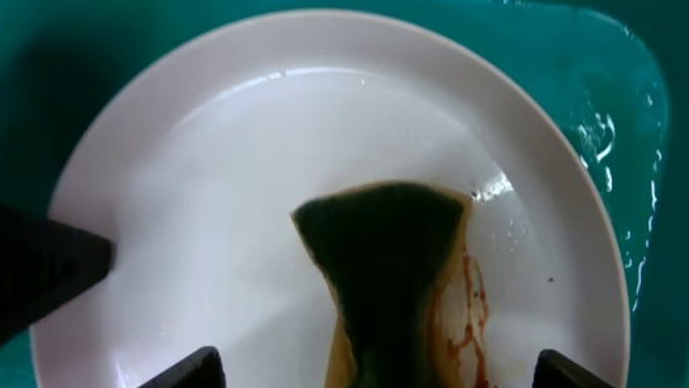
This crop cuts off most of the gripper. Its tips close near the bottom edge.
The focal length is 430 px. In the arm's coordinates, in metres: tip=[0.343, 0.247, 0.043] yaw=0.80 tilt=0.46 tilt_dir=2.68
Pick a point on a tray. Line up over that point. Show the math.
Tray: pixel (628, 55)
Where the gripper would land: (391, 333)
Gap right in the picture ≈ 0.073 m
Gap up in the picture ≈ 0.087 m
Picture right, in the arm's axes = (cos(yaw), sin(yaw)) = (cos(0.80), sin(0.80)) = (0.697, 0.717)
Picture up, in the arm's axes = (-sin(yaw), cos(yaw)) = (-0.717, 0.697)
Move = gap right * picture right + gap up * picture up = 0.073 * (0.697, 0.717) + 0.087 * (-0.717, 0.697) = (-0.011, 0.113) m
Goal = tip + move = (0.343, 0.247) + (-0.011, 0.113) = (0.332, 0.360) m
Length of the move = sqrt((-0.011)^2 + 0.113^2) = 0.114 m
Lined up before moving (within 0.02 m)? 0.114 >= 0.02, so no
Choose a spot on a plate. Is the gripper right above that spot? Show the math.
Plate: pixel (311, 102)
Where the gripper would land: (391, 333)
Gap right in the picture ≈ -0.031 m
Gap up in the picture ≈ 0.075 m
Picture right, in the arm's axes = (cos(yaw), sin(yaw)) = (cos(0.80), sin(0.80)) = (0.697, 0.717)
Picture up, in the arm's axes = (-sin(yaw), cos(yaw)) = (-0.717, 0.697)
Move = gap right * picture right + gap up * picture up = -0.031 * (0.697, 0.717) + 0.075 * (-0.717, 0.697) = (-0.075, 0.030) m
Goal = tip + move = (0.343, 0.247) + (-0.075, 0.030) = (0.268, 0.277) m
Length of the move = sqrt((-0.075)^2 + 0.030^2) = 0.081 m
Lined up (within 0.02 m)? 0.081 >= 0.02, so no
